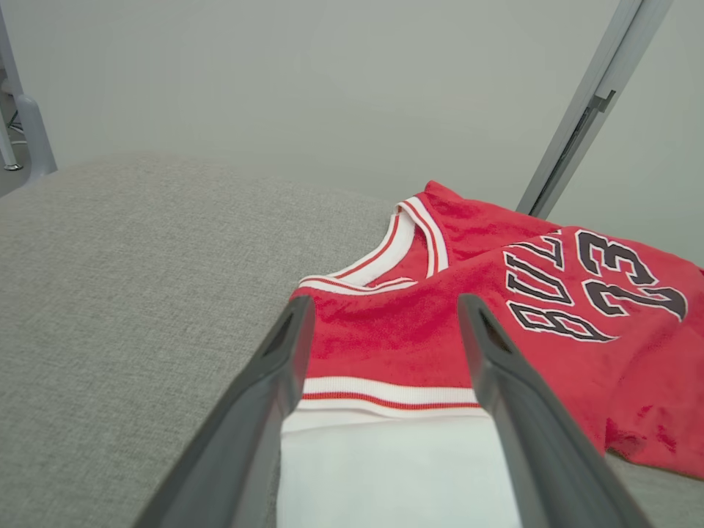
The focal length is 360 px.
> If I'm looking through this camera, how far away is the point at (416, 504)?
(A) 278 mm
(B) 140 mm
B
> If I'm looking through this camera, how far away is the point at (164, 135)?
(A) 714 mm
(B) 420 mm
A
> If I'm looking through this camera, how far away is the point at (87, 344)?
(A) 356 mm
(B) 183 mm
B
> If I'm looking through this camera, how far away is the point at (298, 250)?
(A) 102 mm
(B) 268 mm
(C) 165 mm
B
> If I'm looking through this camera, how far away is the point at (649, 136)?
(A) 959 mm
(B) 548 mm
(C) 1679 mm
B
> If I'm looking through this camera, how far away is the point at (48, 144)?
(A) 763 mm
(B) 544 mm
A
